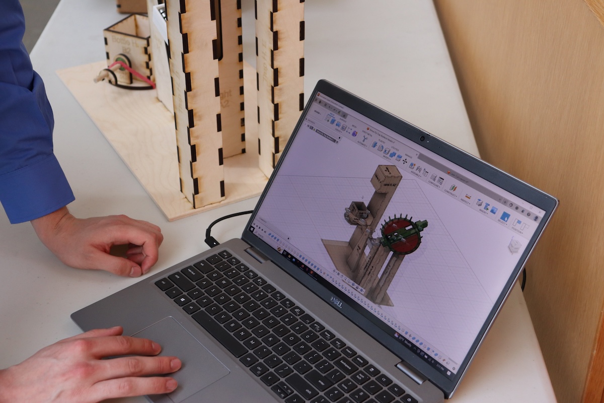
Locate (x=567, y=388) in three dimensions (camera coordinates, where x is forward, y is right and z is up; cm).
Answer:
(64, 29, -20)

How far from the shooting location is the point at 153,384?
0.54 metres

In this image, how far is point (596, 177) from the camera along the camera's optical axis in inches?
22.3

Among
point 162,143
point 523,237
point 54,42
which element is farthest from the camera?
point 54,42

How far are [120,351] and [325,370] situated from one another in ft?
0.65

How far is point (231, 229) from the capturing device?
787 millimetres

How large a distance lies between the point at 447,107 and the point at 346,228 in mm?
495

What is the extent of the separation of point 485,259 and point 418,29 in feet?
2.89

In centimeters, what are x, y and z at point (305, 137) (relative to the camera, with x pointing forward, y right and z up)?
(70, 0, 8)

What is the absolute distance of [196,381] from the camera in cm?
56

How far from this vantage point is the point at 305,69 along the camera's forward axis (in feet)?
3.78

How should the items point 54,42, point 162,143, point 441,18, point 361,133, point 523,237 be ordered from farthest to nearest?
point 441,18 > point 54,42 > point 162,143 > point 361,133 > point 523,237

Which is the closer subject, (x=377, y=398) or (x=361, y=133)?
(x=377, y=398)

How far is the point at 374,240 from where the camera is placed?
0.63m

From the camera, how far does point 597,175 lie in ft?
1.85

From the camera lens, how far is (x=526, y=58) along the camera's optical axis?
0.79 m

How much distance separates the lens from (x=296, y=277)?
2.23 ft

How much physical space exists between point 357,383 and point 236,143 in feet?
1.54

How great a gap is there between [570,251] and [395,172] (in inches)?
8.2

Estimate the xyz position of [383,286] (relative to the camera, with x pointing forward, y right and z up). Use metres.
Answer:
(0.61, 0.09, -0.09)

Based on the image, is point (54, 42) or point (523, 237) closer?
point (523, 237)

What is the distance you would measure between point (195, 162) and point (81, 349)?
0.31 metres

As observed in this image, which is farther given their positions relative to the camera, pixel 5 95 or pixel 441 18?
pixel 441 18
